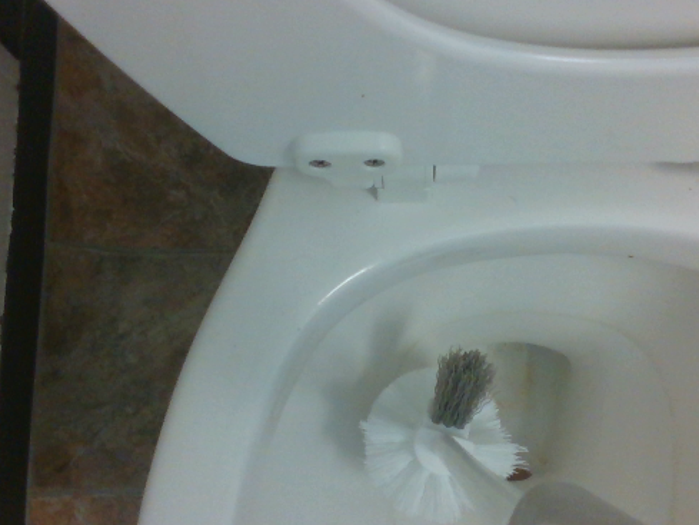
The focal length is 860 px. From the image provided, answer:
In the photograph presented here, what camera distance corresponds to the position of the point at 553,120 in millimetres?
285

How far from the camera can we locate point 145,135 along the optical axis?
0.767m

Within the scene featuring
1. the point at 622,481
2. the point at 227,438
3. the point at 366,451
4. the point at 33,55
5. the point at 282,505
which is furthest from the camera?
the point at 33,55

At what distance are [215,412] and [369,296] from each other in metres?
0.084

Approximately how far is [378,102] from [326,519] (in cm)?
24.7

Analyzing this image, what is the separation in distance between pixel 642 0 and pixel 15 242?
0.549m

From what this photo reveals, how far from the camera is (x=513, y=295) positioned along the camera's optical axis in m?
0.484

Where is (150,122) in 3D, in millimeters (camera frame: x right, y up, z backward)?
(-175, 124, -770)

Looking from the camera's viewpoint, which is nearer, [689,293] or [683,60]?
[683,60]

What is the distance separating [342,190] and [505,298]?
0.546 feet

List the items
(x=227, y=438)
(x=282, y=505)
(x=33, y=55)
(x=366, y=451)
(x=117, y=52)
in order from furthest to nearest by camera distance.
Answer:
(x=33, y=55), (x=366, y=451), (x=282, y=505), (x=227, y=438), (x=117, y=52)

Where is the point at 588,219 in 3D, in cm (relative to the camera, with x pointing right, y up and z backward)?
(9.8, 1.8, -35.5)

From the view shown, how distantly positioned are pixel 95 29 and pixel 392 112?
0.094 meters

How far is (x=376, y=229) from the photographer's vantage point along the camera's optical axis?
356mm

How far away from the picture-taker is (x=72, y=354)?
0.722 m

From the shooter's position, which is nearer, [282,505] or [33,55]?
[282,505]

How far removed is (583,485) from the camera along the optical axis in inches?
21.34

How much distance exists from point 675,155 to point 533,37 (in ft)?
0.285

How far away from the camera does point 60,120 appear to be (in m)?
0.760

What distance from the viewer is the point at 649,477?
0.502 metres

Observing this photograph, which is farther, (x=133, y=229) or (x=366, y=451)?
(x=133, y=229)

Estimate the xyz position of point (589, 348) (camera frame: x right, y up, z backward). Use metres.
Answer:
(0.148, -0.053, -0.534)

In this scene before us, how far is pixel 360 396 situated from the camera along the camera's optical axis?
46.6 cm
